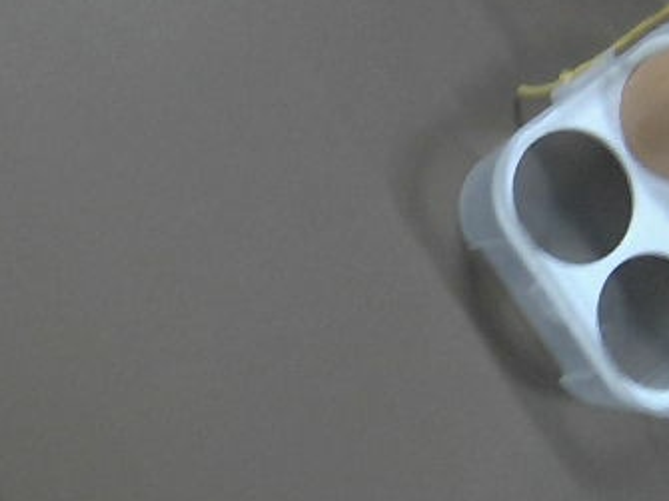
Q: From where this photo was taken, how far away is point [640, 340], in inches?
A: about 12.9 inches
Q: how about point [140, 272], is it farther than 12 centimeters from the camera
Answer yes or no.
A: yes
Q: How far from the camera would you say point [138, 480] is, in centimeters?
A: about 27.8 centimeters
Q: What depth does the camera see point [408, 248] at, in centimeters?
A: about 31.3 centimeters
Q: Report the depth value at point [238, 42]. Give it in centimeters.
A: about 30.9 centimeters
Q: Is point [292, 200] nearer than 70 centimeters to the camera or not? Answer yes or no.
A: yes
